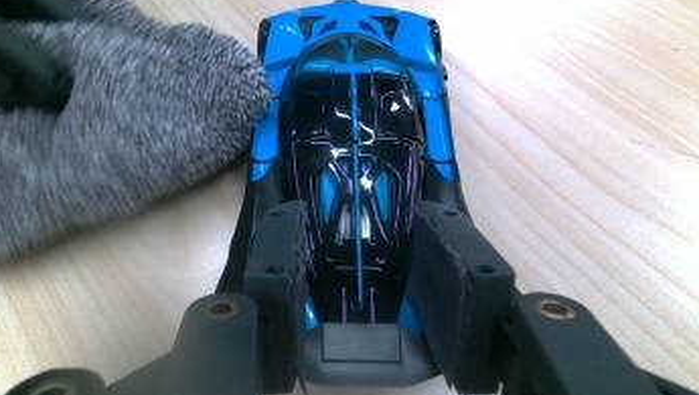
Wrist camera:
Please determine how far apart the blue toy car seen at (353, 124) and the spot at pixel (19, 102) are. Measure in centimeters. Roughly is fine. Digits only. 11
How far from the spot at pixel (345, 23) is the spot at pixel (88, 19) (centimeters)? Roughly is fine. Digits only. 9
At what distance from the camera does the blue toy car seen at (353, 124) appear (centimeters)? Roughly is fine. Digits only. 13
